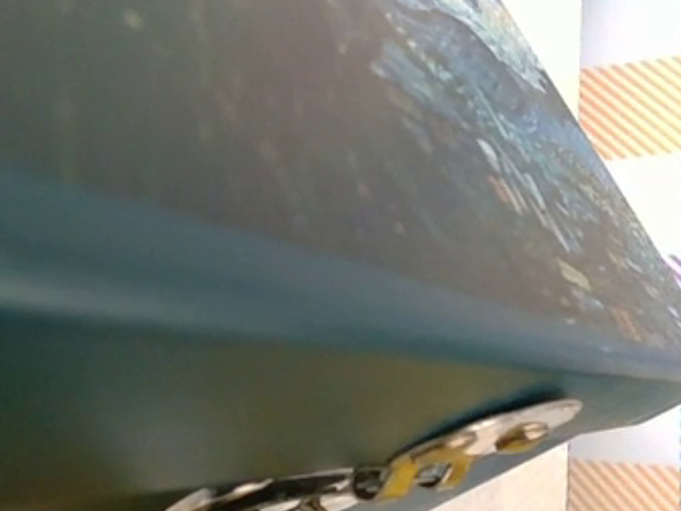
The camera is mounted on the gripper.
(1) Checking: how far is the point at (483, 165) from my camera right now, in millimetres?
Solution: The depth is 106 mm.
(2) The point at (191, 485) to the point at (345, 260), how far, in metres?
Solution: Around 0.027 m.
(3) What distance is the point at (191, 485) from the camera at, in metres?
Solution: 0.072 m or so.
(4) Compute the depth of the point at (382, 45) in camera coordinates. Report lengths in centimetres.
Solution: Roughly 10.0 cm from the viewpoint.
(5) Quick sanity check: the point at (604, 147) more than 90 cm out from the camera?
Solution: nope
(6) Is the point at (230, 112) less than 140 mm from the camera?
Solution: yep
